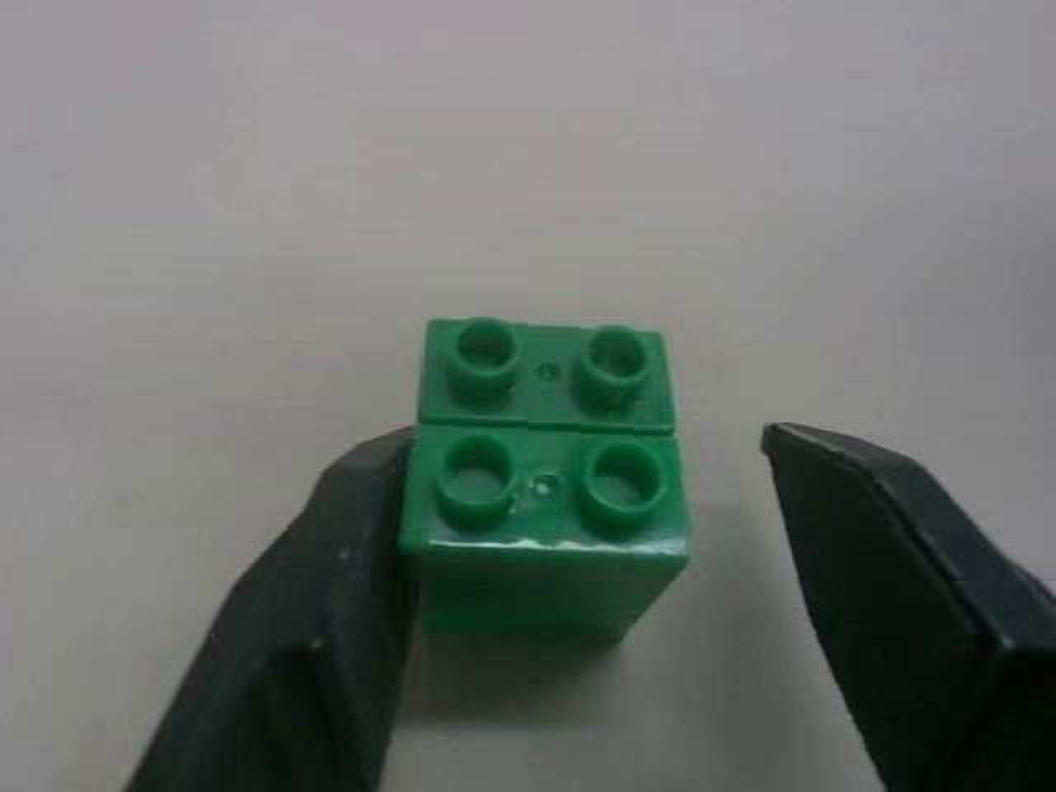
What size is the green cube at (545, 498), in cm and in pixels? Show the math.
True span: about 4.5 cm
Opposite edges: (540, 638), (553, 328)
Span in the image = sqrt((553 - 540)^2 + (638 - 328)^2) = 310 px
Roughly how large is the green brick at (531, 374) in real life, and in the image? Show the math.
True span: about 3.3 cm
Opposite edges: (422, 369), (668, 382)
Span in the image = sqrt((668 - 422)^2 + (382 - 369)^2) = 246 px
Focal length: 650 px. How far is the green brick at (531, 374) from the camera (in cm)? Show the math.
Distance = focal length * true span / span in the image = 650 * 3.3 / 246 = 8.7 cm
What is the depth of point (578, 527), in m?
0.075
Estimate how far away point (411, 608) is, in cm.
8.7
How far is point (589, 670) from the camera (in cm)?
9.6
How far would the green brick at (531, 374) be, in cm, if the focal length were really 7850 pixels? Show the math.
Distance = focal length * true span / span in the image = 7850 * 3.3 / 246 = 105.3 cm
